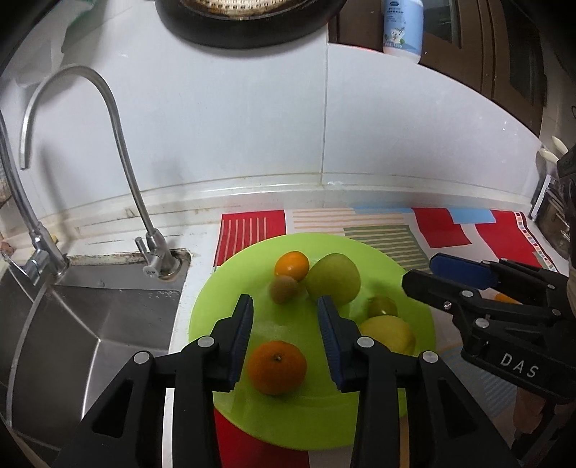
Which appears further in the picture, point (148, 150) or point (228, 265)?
point (148, 150)

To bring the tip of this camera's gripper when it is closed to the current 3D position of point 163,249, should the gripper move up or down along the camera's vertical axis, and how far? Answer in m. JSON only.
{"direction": "up", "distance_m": 0.029}

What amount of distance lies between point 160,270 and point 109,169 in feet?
0.624

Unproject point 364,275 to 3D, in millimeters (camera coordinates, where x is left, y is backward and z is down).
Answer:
(-84, -223, 33)

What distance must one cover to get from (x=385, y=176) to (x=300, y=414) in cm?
32.8

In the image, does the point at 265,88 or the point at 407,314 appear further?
the point at 265,88

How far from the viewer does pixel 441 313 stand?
18.8 centimetres

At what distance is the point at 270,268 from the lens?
0.752 ft

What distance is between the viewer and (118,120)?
137 millimetres

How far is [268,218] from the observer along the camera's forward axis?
296 millimetres

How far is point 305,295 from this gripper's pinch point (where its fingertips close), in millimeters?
83

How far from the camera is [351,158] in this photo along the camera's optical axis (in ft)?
0.943

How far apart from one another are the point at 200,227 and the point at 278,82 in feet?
0.745

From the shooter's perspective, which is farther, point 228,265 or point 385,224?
point 385,224

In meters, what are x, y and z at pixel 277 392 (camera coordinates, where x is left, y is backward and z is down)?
(0.005, -0.127, 0.101)

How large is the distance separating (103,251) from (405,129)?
1.688ft

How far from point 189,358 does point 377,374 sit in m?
0.065

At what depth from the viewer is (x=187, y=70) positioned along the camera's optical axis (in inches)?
7.28

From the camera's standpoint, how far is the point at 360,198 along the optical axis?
0.312m

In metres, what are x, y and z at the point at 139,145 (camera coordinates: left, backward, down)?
(0.206, -0.240, -0.140)

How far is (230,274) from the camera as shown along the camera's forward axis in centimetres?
21.7

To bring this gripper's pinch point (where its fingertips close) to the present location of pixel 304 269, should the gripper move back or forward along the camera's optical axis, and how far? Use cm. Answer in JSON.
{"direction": "forward", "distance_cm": 8.0}

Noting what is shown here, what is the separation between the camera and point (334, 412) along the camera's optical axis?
12.3cm

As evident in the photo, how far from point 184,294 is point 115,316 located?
11.4 centimetres

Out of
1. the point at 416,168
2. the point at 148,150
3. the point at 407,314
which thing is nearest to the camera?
the point at 407,314

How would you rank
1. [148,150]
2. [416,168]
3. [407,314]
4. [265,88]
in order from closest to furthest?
1. [407,314]
2. [265,88]
3. [148,150]
4. [416,168]

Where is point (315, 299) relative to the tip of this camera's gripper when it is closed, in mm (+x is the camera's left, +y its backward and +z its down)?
(-26, -56, 13)
